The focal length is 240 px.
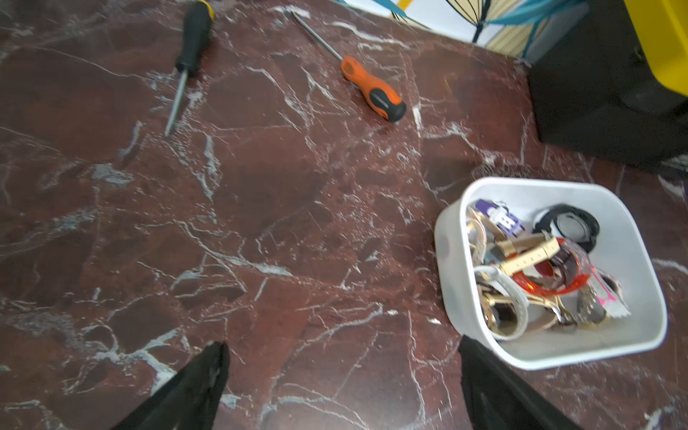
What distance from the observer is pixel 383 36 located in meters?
0.36

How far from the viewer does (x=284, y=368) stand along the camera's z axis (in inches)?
8.43

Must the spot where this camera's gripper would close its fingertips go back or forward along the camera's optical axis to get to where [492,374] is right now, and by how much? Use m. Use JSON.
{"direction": "back", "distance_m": 0.020}

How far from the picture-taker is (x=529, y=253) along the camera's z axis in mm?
247

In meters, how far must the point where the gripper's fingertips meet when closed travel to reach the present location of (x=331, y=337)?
0.15

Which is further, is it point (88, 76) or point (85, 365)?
point (88, 76)

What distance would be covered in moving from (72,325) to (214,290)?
0.330 feet

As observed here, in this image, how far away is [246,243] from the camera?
23.4cm

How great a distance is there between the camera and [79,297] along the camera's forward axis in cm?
19.3

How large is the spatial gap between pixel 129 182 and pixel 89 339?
0.409 ft

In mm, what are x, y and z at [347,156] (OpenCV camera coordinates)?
(5, -64, 288)

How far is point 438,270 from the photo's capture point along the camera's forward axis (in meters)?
0.28

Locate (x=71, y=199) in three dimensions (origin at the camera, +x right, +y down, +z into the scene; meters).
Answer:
(-0.238, -0.012, 0.209)

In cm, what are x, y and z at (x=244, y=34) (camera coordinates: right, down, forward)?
(-12.3, -20.9, 29.9)

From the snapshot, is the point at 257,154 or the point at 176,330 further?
the point at 257,154

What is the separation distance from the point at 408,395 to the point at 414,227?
16.0cm

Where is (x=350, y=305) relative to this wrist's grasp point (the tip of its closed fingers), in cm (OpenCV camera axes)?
(0.8, 3.6, 14.8)

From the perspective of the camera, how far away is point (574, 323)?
274 mm

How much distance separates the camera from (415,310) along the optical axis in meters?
0.26

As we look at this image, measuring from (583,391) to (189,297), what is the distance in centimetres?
44.3

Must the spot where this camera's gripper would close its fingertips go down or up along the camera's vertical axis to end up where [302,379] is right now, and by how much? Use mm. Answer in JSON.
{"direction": "down", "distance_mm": 89}

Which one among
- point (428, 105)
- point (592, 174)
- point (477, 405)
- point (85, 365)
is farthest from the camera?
point (592, 174)

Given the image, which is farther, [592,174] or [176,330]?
[592,174]

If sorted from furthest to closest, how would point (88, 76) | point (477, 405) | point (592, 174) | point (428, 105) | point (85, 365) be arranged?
point (592, 174)
point (428, 105)
point (88, 76)
point (85, 365)
point (477, 405)

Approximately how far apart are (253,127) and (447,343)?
305 millimetres

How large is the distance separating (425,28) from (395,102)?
0.23 metres

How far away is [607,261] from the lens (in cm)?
30.1
